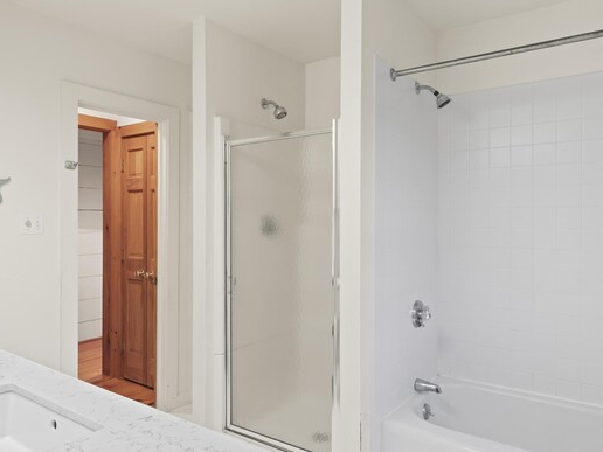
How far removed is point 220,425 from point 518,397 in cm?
161

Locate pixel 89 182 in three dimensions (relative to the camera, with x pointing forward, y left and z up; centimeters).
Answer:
(511, 238, 48)

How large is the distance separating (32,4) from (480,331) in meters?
2.95

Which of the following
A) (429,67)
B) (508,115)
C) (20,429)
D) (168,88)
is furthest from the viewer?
(168,88)

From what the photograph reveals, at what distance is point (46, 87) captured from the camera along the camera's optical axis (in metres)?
2.46

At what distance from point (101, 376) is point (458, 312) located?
10.1ft

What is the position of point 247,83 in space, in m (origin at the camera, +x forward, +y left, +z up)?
(2.78, 0.33, 0.87)

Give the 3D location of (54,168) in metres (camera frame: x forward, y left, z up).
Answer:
(2.50, 1.35, 0.31)

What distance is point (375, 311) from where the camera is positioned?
2.00 m

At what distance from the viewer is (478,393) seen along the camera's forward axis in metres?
2.40

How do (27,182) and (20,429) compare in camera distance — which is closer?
(20,429)

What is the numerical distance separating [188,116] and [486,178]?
2.08 m

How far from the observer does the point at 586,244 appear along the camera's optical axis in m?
2.21

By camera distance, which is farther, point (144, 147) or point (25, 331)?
point (144, 147)

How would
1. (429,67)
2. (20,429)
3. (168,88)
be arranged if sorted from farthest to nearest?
(168,88) > (429,67) > (20,429)

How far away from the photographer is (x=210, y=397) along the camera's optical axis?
253 cm

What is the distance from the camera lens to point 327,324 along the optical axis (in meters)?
2.26

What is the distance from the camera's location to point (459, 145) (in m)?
2.57

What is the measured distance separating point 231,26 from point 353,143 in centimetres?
123

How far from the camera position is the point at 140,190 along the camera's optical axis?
3655mm

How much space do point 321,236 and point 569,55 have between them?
5.01 ft

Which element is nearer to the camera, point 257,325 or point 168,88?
point 257,325

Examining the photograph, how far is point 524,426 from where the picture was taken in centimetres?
225
